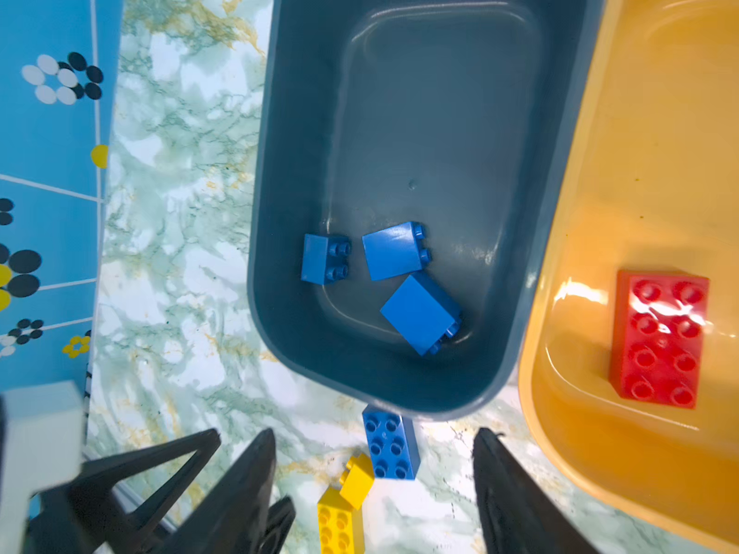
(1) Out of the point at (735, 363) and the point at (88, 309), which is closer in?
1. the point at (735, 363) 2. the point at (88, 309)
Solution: 1. the point at (735, 363)
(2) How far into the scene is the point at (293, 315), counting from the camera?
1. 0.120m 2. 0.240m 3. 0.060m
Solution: 2. 0.240m
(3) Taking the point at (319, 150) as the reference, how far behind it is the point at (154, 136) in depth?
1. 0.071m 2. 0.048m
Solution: 1. 0.071m
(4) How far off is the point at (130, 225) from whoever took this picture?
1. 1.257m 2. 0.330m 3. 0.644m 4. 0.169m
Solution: 2. 0.330m
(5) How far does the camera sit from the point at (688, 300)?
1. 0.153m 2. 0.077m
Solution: 1. 0.153m
